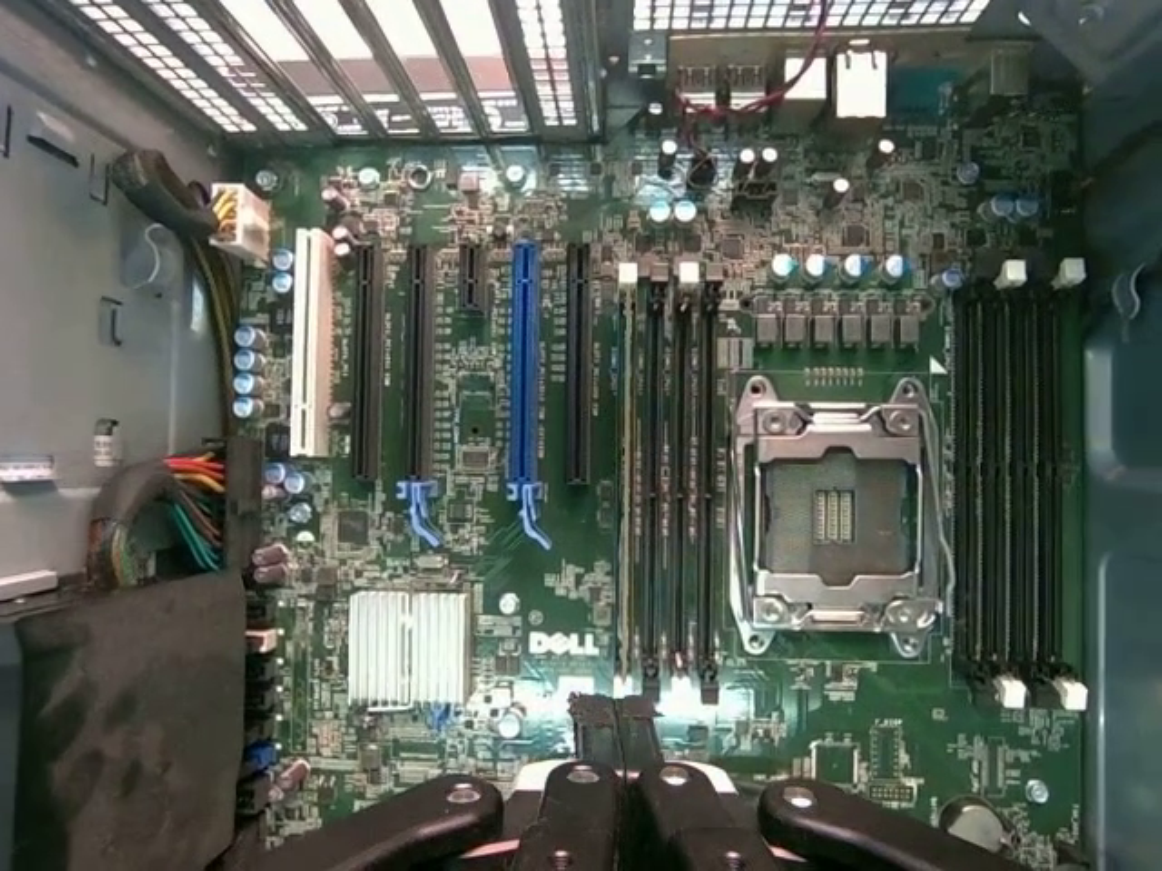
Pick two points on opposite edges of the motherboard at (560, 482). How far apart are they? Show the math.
Actual span ≈ 30.8 cm
Edges: (266, 484), (1079, 480)
Span in pixels = √((1079 − 266)² + (484 − 480)²) = 813 px
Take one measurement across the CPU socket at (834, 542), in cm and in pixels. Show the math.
Actual span ≈ 8.4 cm
Edges: (833, 629), (836, 402)
Span in pixels = √((836 − 833)² + (629 − 402)²) = 227 px
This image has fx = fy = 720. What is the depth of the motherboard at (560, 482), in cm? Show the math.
Distance = focal length × actual span ÷ span in pixels = 720 × 30.8 ÷ 813 = 27.3 cm
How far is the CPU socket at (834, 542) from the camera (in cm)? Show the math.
Distance = focal length × actual span ÷ span in pixels = 720 × 8.4 ÷ 227 = 26.6 cm
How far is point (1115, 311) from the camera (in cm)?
25.2
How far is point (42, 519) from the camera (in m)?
0.200
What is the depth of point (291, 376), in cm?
28.4
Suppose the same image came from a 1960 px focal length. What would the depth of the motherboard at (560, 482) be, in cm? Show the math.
Distance = focal length × actual span ÷ span in pixels = 1960 × 30.8 ÷ 813 = 74.3 cm
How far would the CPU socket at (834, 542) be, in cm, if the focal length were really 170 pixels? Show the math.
Distance = focal length × actual span ÷ span in pixels = 170 × 8.4 ÷ 227 = 6.3 cm
